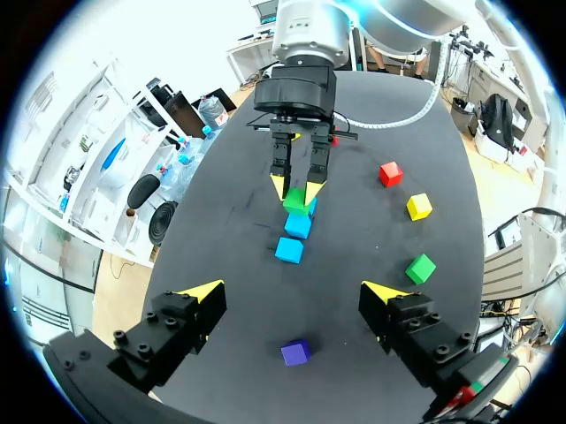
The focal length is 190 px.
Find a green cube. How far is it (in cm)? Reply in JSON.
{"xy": [423, 267], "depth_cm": 20.1}
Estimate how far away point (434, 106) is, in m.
0.35
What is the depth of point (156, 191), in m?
1.08
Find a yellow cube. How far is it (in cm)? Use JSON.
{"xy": [419, 207], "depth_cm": 23.5}
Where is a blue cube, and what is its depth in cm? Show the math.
Location: (289, 249)
Opposite edges: (276, 247), (301, 253)
Apparent span = √((301 − 276)² + (253 − 247)²) = 26 px
Real span ≈ 3.6 cm
Distance = focal length × real span / apparent span = 190 × 3.6 / 26 = 26.3 cm
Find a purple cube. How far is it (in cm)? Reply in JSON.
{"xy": [295, 352], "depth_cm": 19.8}
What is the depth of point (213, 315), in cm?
8.7
